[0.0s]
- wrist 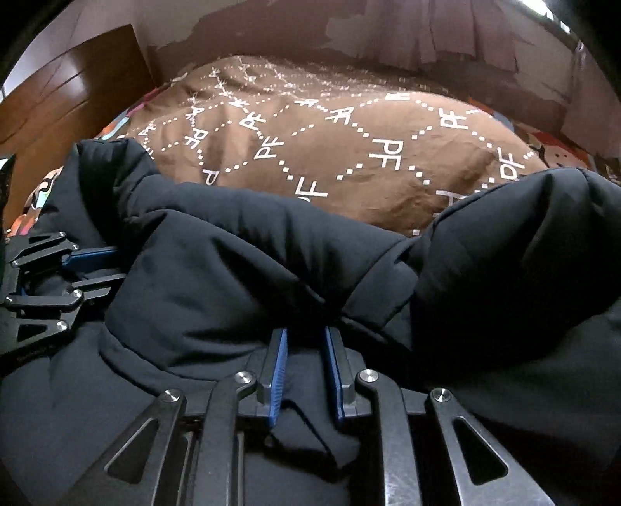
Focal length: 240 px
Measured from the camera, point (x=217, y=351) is 10.2 cm away.
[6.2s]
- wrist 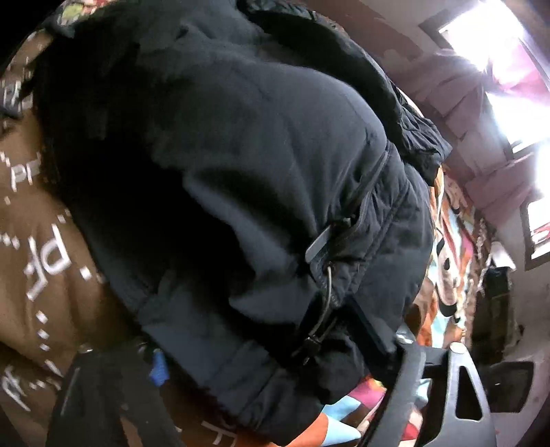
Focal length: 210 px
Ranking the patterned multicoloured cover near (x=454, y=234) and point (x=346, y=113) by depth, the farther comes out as the patterned multicoloured cover near (x=454, y=234).
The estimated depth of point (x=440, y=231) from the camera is 41.7 cm.
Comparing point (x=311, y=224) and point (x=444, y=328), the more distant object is point (x=444, y=328).
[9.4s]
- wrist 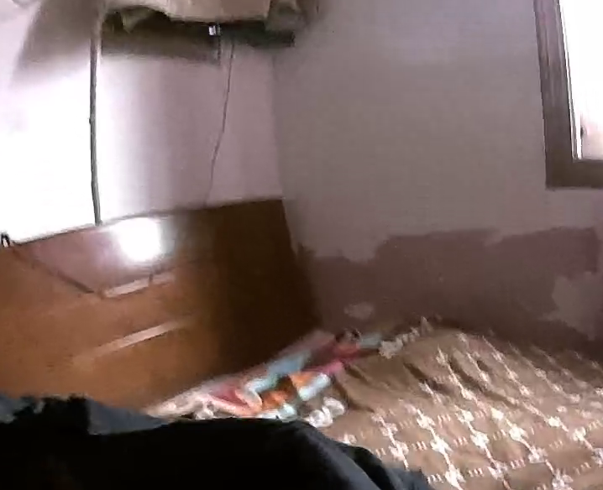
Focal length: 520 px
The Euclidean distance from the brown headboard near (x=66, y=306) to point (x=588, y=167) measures 132.5 cm.
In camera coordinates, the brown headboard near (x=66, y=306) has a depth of 111.6 cm.
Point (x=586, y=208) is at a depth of 121.3 cm.
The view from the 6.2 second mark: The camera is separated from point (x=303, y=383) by 8.7 cm.
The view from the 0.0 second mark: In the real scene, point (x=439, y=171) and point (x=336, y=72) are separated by 52.0 cm, point to point.
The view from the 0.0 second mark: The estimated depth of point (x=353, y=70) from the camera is 45.3 cm.
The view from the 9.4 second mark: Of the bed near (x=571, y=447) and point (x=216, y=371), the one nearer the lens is the bed near (x=571, y=447).
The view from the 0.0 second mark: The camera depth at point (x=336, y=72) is 44.2 cm.
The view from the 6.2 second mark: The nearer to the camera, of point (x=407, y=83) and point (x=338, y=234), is point (x=338, y=234).
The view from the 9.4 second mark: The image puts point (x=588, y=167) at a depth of 120.0 cm.
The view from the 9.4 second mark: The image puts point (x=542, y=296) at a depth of 130.7 cm.
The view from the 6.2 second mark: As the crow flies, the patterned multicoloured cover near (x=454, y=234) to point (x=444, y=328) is 35.0 cm.
